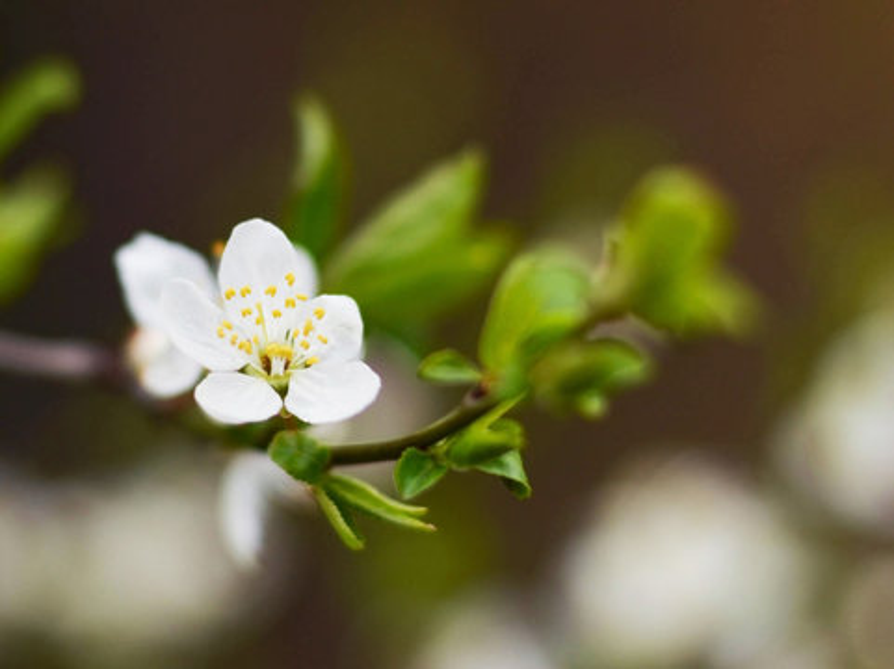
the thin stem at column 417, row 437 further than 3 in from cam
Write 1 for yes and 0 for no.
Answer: 1
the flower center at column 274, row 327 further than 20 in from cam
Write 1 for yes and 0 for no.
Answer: 0
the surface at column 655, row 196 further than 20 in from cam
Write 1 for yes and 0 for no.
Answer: 0
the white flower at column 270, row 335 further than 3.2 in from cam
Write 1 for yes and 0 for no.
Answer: 1
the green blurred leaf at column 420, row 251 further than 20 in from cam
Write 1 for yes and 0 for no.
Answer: 0
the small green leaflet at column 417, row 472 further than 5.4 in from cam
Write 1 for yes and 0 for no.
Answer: 1
